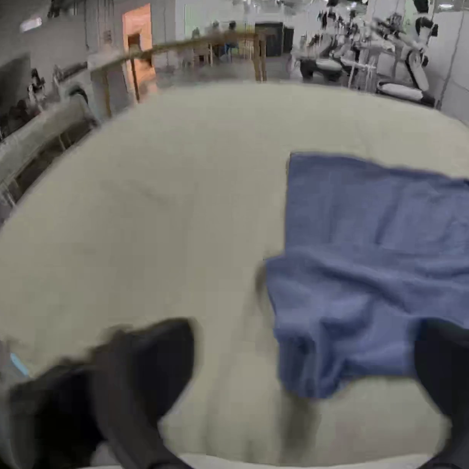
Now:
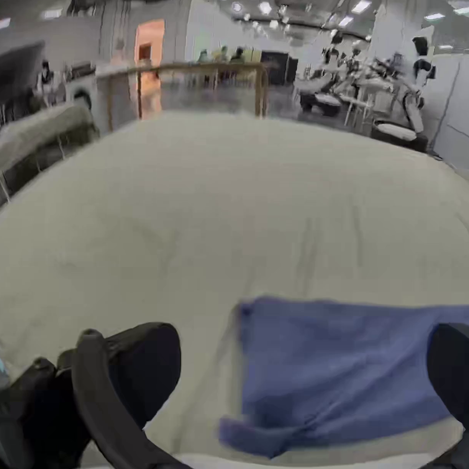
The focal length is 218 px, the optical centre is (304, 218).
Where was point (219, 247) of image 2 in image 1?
[237, 205]
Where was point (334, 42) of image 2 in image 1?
[330, 5]
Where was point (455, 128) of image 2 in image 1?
[461, 86]
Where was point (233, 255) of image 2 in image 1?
[253, 211]
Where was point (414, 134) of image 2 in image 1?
[420, 93]
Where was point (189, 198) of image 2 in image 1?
[200, 164]
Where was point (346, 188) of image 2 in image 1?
[359, 142]
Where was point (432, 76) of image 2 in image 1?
[435, 33]
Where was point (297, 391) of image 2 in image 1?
[333, 344]
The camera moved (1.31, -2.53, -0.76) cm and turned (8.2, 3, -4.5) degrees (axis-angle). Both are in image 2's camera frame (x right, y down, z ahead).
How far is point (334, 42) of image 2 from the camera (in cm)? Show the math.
Match in image 1: (330, 5)
Lens distortion: too large to triangulate
Depth by eye ≈ 285.2 cm
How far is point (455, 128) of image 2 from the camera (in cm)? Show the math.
Match in image 1: (461, 86)
Lens distortion: too large to triangulate
Depth by eye ≈ 253.9 cm
